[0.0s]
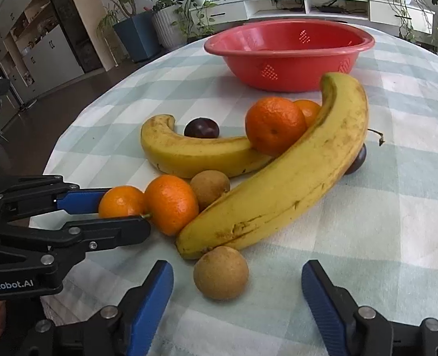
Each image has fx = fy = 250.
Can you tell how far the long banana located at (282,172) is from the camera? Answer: About 12.0 centimeters
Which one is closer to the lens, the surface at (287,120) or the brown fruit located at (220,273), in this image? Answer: The brown fruit located at (220,273)
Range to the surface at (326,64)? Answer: About 19.1 centimeters
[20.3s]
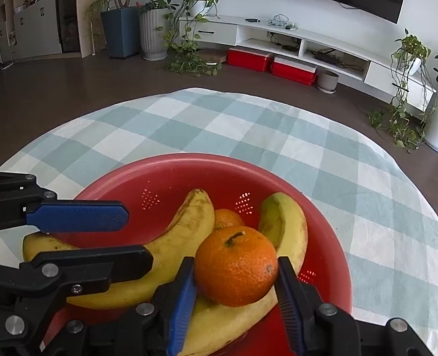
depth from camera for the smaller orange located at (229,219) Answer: About 18.3 centimeters
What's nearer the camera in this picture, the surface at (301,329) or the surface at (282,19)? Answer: The surface at (301,329)
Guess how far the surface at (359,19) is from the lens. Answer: About 137.4 centimeters
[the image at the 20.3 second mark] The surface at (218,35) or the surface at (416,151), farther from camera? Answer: The surface at (218,35)
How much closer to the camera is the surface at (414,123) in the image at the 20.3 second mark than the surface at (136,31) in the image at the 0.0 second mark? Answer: 63.1 centimeters
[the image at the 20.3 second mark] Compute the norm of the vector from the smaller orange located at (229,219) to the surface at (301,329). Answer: About 12.1 centimeters
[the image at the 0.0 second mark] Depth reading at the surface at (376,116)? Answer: About 18.9 centimeters
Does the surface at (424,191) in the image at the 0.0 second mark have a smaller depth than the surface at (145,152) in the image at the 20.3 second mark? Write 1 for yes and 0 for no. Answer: 1
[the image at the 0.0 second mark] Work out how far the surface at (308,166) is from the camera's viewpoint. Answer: About 11.8 centimeters
